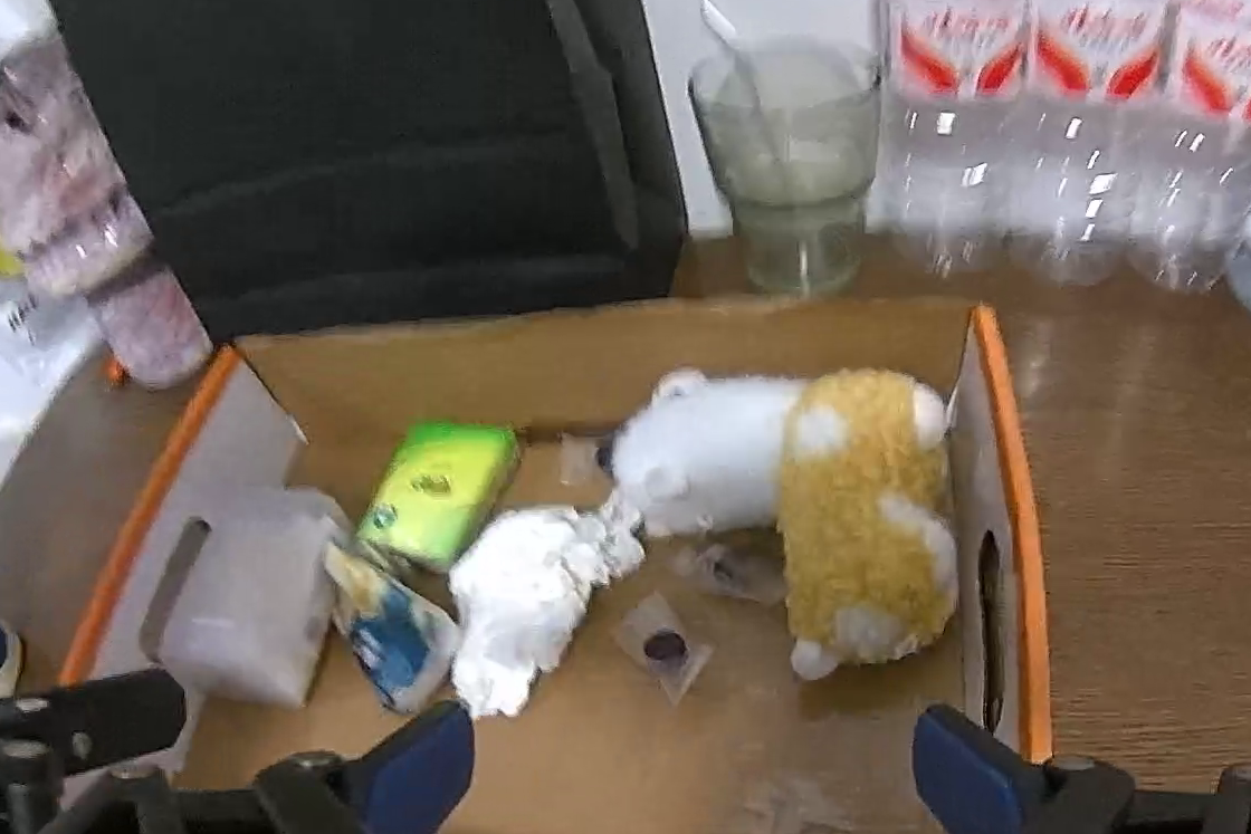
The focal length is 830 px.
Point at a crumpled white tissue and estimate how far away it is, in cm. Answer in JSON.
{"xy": [526, 598], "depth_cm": 28.5}
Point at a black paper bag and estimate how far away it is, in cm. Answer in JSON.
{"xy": [336, 51], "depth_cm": 26.8}
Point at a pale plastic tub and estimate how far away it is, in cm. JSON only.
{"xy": [258, 598], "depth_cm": 29.0}
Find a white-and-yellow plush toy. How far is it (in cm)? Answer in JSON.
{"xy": [805, 498], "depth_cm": 26.9}
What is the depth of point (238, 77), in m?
0.277
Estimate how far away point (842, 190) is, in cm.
34.8
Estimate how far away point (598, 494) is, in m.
0.336
